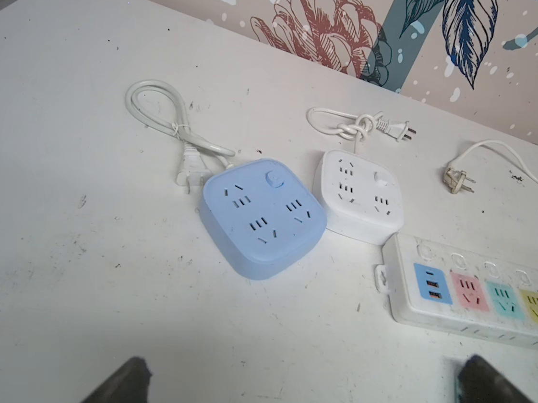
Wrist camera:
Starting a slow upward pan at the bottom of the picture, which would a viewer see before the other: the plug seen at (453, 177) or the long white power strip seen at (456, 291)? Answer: The long white power strip
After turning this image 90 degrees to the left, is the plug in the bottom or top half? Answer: Top
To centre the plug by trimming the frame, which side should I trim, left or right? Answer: Left
